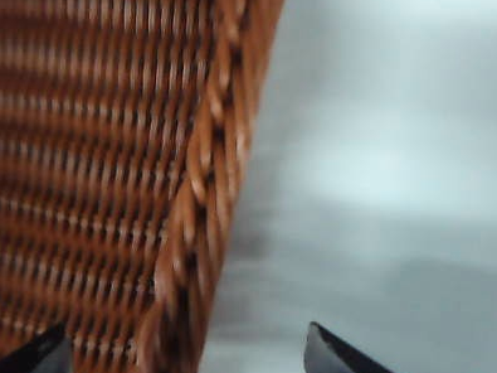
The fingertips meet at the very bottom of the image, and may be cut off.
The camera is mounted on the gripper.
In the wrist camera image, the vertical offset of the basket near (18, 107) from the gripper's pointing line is 35 mm up.
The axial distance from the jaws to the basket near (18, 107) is 125 mm.
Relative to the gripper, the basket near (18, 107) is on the left.
